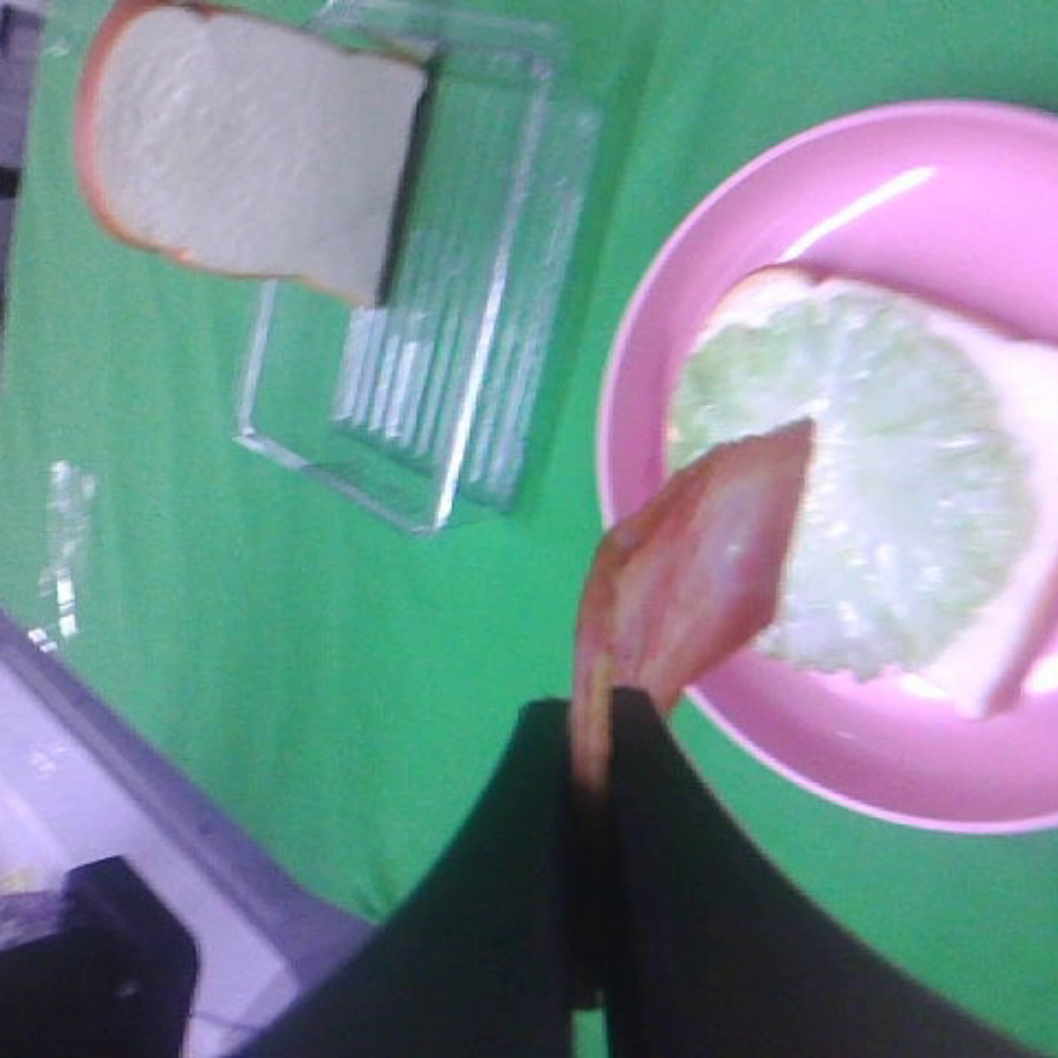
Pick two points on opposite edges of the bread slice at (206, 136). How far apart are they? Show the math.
Real size: about 12.9 cm
Opposite edges: (79, 108), (399, 180)
Apparent size = sqrt((399 - 79)^2 + (180 - 108)^2) = 328 px
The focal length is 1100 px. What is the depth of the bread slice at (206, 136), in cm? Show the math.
Distance from the camera = focal length * real size / apparent size = 1100 * 12.9 / 328 = 43.3 cm
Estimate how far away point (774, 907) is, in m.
0.078
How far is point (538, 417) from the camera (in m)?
0.442
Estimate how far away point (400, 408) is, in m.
0.491
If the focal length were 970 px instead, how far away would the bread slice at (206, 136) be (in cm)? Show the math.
Distance from the camera = focal length * real size / apparent size = 970 * 12.9 / 328 = 38.1 cm
